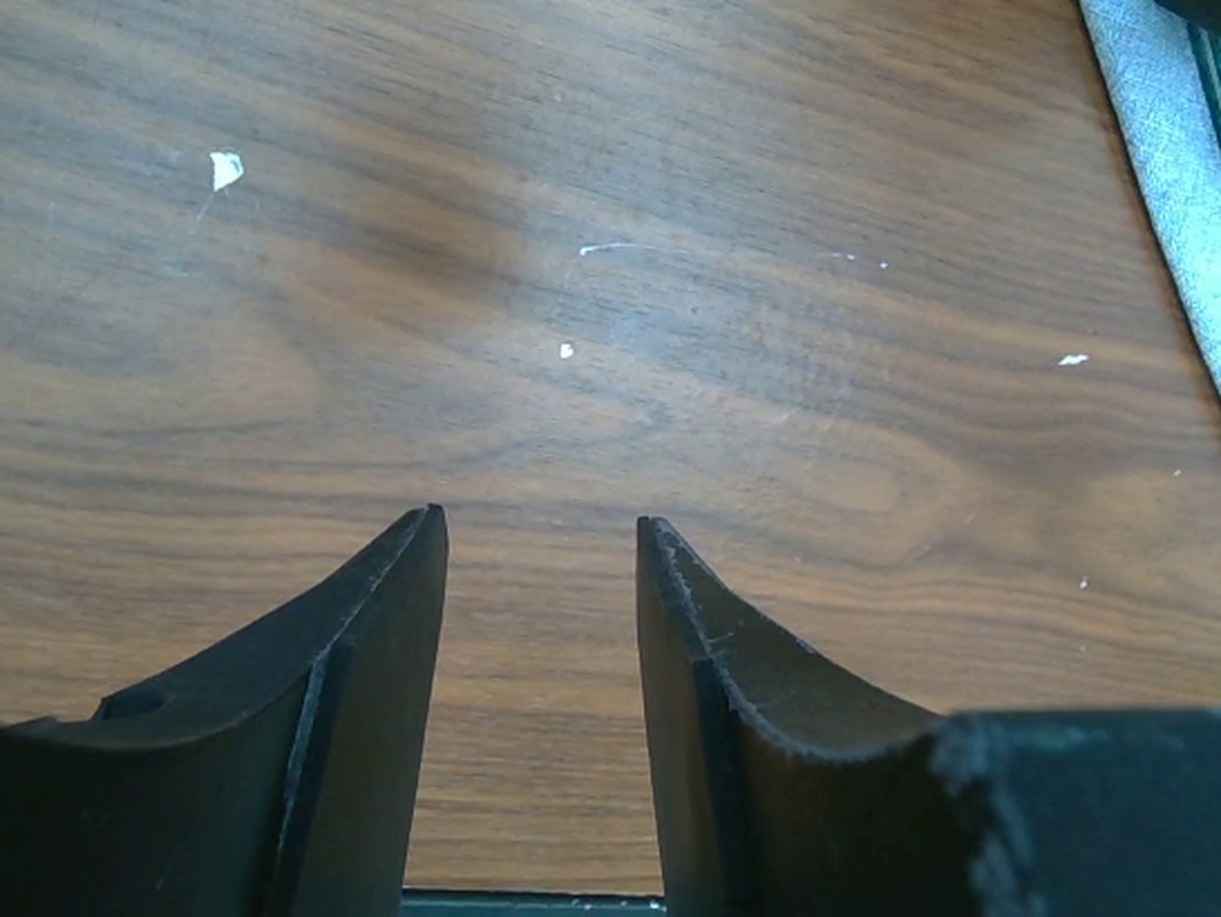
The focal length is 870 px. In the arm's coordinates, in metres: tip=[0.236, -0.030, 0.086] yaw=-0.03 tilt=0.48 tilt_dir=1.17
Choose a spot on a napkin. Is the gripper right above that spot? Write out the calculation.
Napkin: pixel (1199, 224)
Spot straight below the gripper: (492, 370)
Error right in the picture ≈ 0.196 m
Error up in the picture ≈ 0.032 m
Picture right, in the arm's axes = (cos(yaw), sin(yaw)) = (cos(-0.03), sin(-0.03)) = (1.000, -0.030)
Picture up, in the arm's axes = (-sin(yaw), cos(yaw)) = (0.030, 1.000)
Move = error right × picture right + error up × picture up = 0.196 × (1.000, -0.030) + 0.032 × (0.030, 1.000) = (0.197, 0.026) m
Target = tip + move = (0.236, -0.030) + (0.197, 0.026) = (0.433, -0.004) m
Distance to move = √(0.197² + 0.026²) = 0.199 m
Lined up (within 0.02 m)? 0.199 ≥ 0.02, so no
